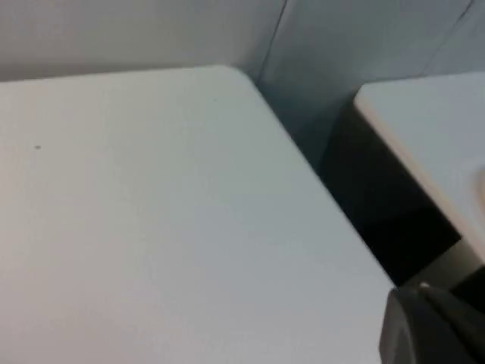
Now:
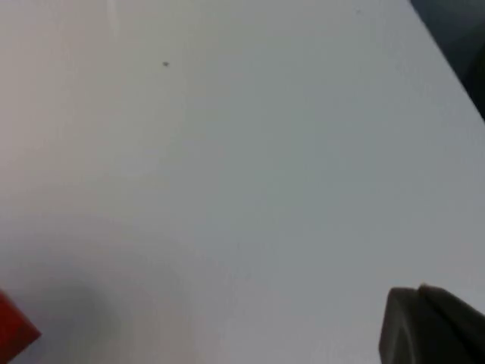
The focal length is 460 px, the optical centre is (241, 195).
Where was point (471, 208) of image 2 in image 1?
[297, 250]
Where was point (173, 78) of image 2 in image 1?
[30, 168]
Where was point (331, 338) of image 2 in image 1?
out of view
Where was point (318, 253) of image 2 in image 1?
[170, 304]
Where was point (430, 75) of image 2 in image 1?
[257, 149]
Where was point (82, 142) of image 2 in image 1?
out of view
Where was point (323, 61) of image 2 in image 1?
[168, 144]
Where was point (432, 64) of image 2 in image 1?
[258, 140]
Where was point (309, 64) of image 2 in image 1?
[156, 147]
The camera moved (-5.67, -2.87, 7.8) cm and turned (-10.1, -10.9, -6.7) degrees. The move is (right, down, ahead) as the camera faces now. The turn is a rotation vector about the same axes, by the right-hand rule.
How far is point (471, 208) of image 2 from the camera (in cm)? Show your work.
Same point in image 1: (297, 250)
Lens distortion: small
With the camera's turn undone = (297, 250) rotated by (10.1, 10.9, 6.7) degrees = (386, 181)
Parallax in x = 386 − 471 = -85 px
Pixels from centre = 386 − 241 = 145 px
Depth = (focal length × move right − pixels from centre × move ahead) ÷ parallax = (460 × (-5.67) − 145 × 7.8) ÷ (-85) = (-2608.2 − 1131) ÷ (-85) = -3739.2 ÷ (-85) = 44.0 cm
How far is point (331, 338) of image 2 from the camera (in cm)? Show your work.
Same point in image 1: out of view, so can't triangulate
Depth ≈ 37.7 cm
